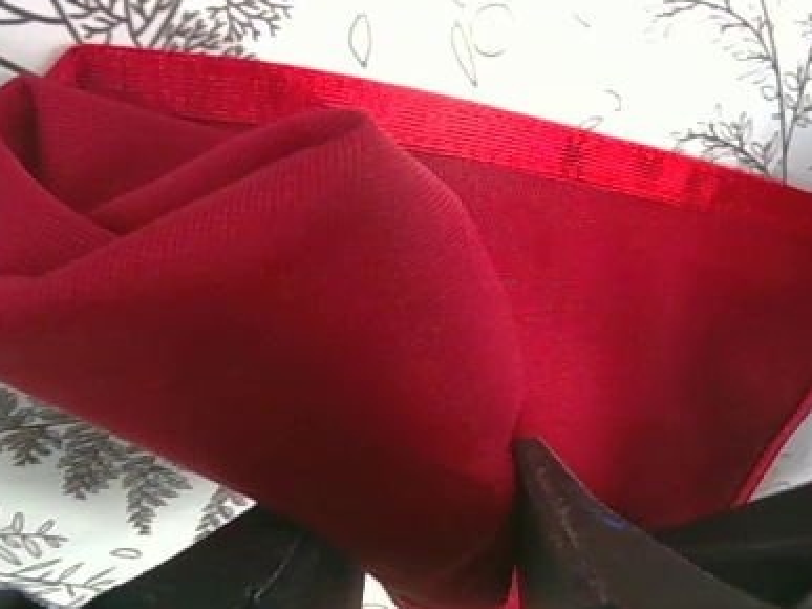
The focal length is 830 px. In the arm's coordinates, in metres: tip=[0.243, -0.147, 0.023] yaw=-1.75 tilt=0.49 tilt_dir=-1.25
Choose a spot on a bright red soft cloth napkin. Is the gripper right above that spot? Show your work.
Bright red soft cloth napkin: pixel (315, 284)
Going straight down, the gripper lands at: (437, 453)
Offset right in the picture ≈ -0.023 m
Offset up in the picture ≈ 0.052 m
Picture right, in the arm's axes = (cos(yaw), sin(yaw)) = (cos(-1.75), sin(-1.75)) = (-0.178, -0.984)
Picture up, in the arm's axes = (-sin(yaw), cos(yaw)) = (0.984, -0.178)
Move = offset right · picture right + offset up · picture up = -0.023 · (-0.178, -0.984) + 0.052 · (0.984, -0.178) = (0.055, 0.013) m
Target = tip + move = (0.243, -0.147) + (0.055, 0.013) = (0.298, -0.134) m
Distance to move = √(0.055² + 0.013²) = 0.057 m
Lined up (within 0.02 m)? 0.057 ≥ 0.02, so no
